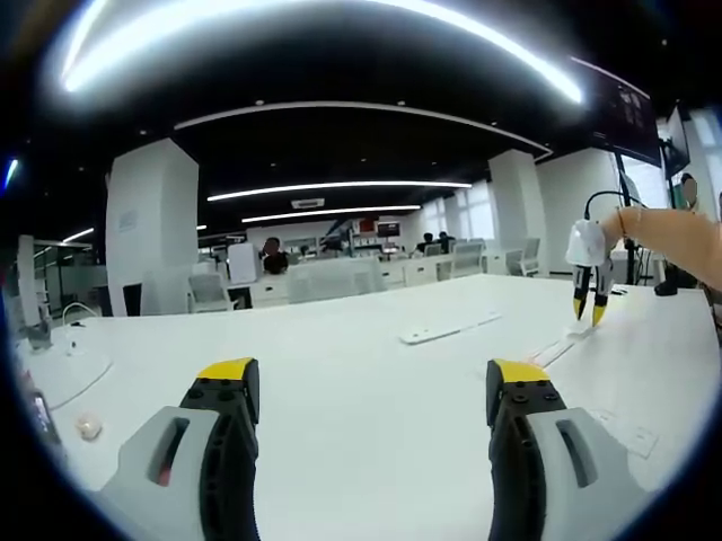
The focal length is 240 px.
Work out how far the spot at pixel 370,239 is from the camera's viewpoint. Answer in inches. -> 186.1 inches.
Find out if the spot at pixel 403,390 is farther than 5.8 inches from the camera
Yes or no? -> Yes.
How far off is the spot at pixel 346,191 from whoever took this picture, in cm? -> 484.7 centimeters.
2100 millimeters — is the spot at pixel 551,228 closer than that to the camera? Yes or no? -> No.
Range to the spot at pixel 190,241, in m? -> 2.546 meters.
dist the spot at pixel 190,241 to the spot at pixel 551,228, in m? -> 6.222 meters.
